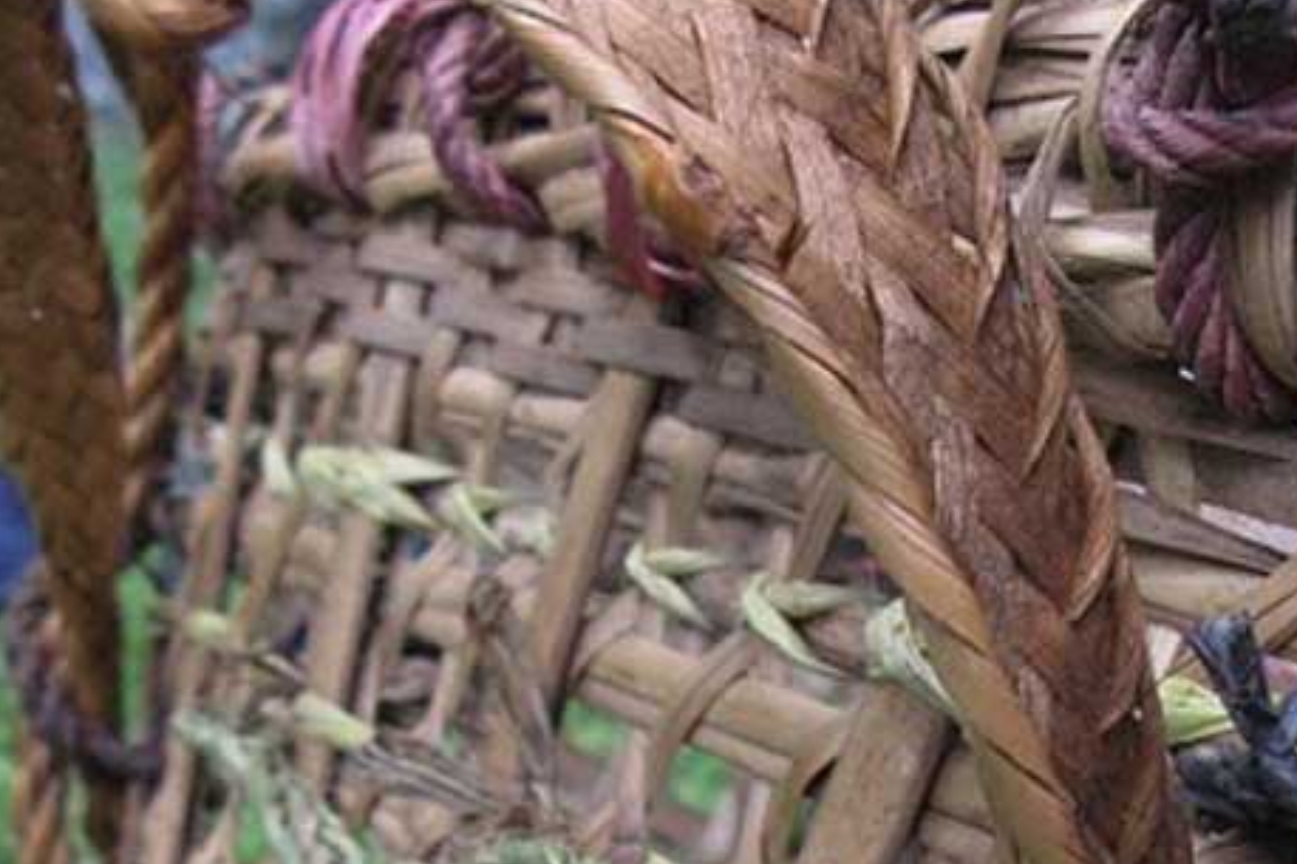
Q1. How wide must the gripper open to fit around the pink dyed cord near 448,111? No need to be exact. Don't use digits.
A1. four centimetres

